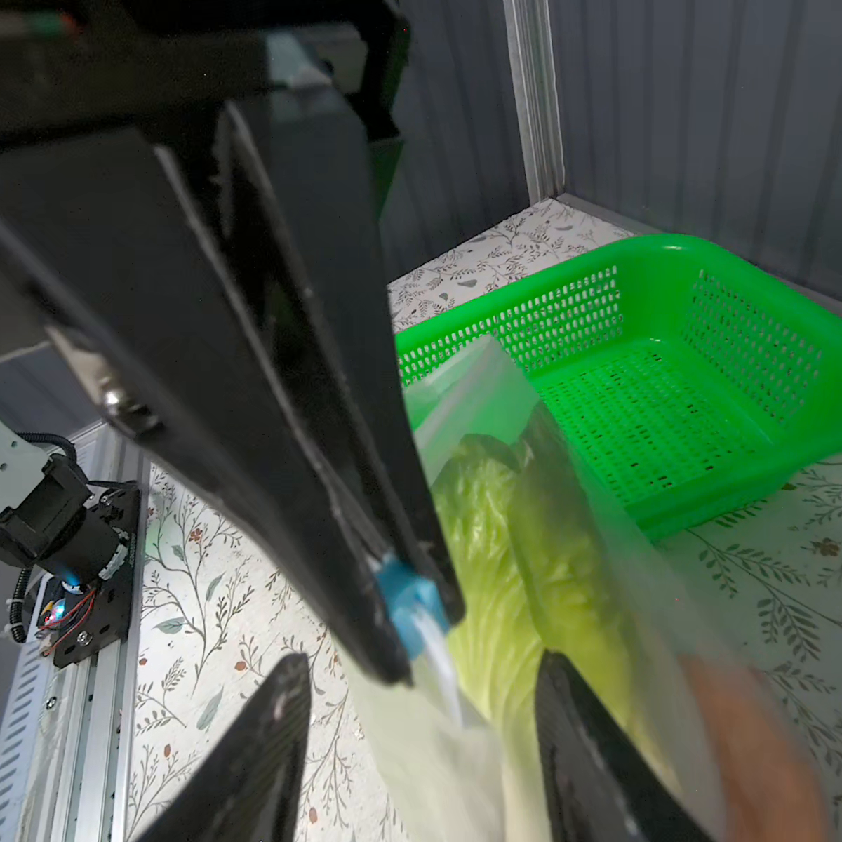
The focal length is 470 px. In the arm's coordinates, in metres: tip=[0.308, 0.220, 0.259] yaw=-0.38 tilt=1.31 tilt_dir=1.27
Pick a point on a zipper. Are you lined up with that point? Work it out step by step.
Zipper: at (446, 685)
Where the gripper would land if lowered vertically: (419, 680)
Error right in the picture ~ 0.010 m
Error up in the picture ~ -0.009 m
Picture right, in the arm's axes = (cos(yaw), sin(yaw)) = (cos(-0.38), sin(-0.38)) = (0.929, -0.371)
Picture up, in the arm's axes = (-sin(yaw), cos(yaw)) = (0.371, 0.929)
Move = error right * picture right + error up * picture up = 0.010 * (0.929, -0.371) + (-0.009) * (0.371, 0.929) = (0.006, -0.012) m
New position = tip + move = (0.308, 0.220) + (0.006, -0.012) = (0.314, 0.208) m
Distance to move = sqrt(0.006**2 + (-0.012)**2) = 0.013 m
Lined up (within 0.02 m)? 0.013 < 0.02, so yes
